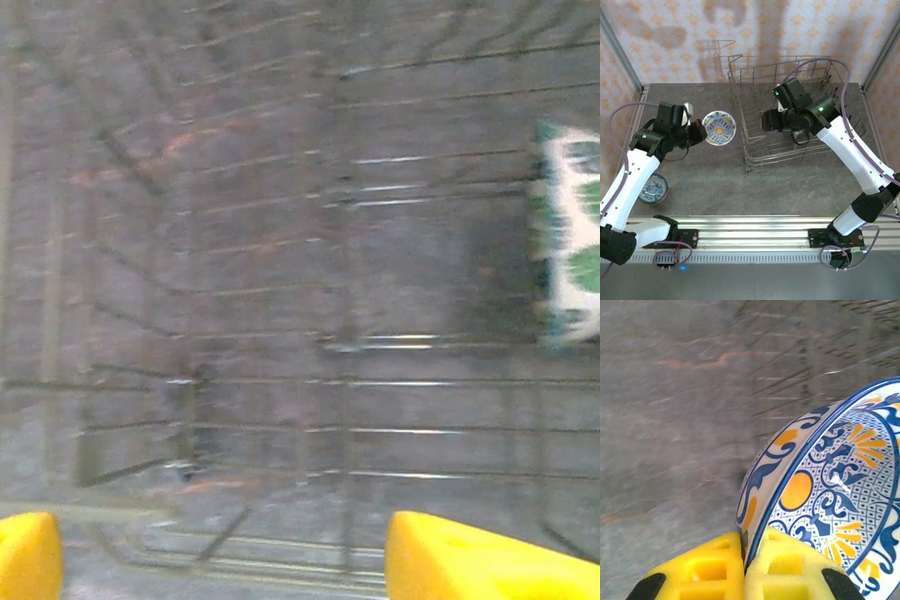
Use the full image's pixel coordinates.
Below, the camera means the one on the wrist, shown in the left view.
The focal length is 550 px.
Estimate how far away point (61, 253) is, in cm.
44.2
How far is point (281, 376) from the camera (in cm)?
38.5
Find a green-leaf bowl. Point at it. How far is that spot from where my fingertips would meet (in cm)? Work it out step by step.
Where the fingertips would meet: at (223, 537), depth ≈ 9.3 cm
Green-leaf bowl: at (595, 231), depth ≈ 23.2 cm
Ahead = object depth − fingertip depth = 23.2 − 9.3 = 13.9 cm
Right of the fingertips ≈ 15.9 cm
Down from the fingertips ≈ -7.8 cm
Total distance = √(ahead² + right² + down²) = √(13.9² + 15.9² + (-7.8)²) = 22.5 cm
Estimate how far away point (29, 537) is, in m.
0.081
